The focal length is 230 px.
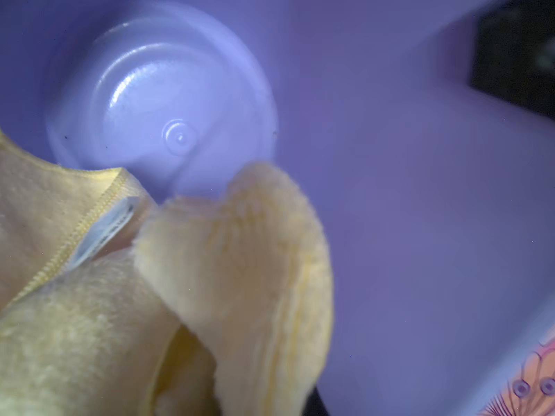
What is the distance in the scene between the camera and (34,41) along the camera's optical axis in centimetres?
12.5

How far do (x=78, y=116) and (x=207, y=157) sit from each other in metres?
0.087

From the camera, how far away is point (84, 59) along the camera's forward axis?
0.142m

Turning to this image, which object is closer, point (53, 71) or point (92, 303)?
point (92, 303)

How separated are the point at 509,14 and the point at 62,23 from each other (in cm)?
19.9

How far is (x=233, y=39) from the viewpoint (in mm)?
170

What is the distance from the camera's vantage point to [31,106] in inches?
5.39

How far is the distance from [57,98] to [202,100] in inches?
3.52

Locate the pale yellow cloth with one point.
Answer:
(232, 274)

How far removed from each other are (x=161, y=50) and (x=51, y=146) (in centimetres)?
9.4

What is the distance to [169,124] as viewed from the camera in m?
0.176

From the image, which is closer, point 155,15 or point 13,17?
point 13,17

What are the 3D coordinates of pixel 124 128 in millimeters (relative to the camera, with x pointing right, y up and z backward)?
(-111, 53, -165)

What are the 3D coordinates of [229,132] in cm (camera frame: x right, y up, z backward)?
(-4.1, 5.9, -19.4)

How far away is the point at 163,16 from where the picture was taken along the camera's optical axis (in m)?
0.148

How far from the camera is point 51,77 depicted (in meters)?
0.138

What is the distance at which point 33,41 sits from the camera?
0.410 feet

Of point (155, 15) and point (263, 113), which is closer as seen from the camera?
point (155, 15)
